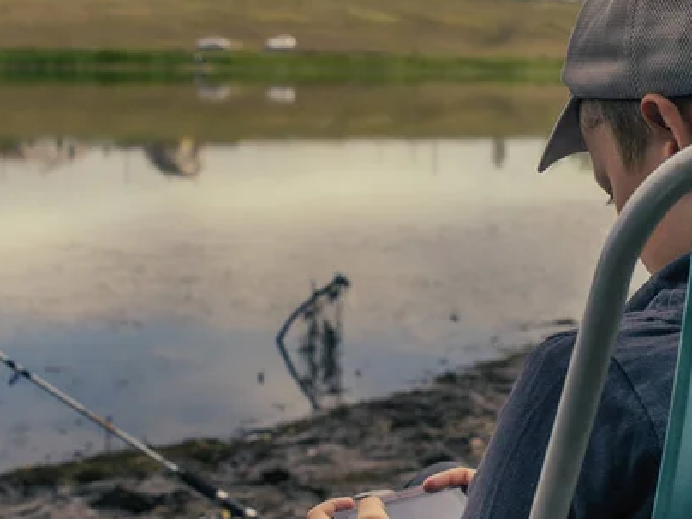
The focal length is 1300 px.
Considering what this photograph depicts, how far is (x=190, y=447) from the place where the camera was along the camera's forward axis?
7390 mm

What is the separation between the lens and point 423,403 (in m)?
7.61

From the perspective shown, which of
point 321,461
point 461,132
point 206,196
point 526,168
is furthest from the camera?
point 461,132

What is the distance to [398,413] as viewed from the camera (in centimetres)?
739

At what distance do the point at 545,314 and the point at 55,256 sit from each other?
22.2ft

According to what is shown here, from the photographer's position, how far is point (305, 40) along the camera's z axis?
7187cm

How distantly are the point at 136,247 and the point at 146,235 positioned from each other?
4.51ft

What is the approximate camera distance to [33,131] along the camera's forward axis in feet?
153

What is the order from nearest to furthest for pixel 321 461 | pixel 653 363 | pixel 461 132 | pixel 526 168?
pixel 653 363
pixel 321 461
pixel 526 168
pixel 461 132

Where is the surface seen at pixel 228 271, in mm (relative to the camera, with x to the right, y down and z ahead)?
(-1370, 140, 15156)

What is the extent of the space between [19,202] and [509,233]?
948 cm

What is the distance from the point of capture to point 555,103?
216 ft

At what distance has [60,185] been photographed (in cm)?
2627

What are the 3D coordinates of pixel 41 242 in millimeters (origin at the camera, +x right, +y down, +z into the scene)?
(-4132, -233, 17642)

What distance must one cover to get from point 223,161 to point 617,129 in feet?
107

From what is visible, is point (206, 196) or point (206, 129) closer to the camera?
point (206, 196)

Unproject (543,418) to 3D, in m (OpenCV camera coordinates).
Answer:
(0.16, 0.13, 1.04)

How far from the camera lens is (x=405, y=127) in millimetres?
48523

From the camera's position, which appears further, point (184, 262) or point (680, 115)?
point (184, 262)

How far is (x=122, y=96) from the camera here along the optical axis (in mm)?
71230

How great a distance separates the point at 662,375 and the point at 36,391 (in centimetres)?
874

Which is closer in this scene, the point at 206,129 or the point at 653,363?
the point at 653,363

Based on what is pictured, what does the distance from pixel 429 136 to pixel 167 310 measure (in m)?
31.5
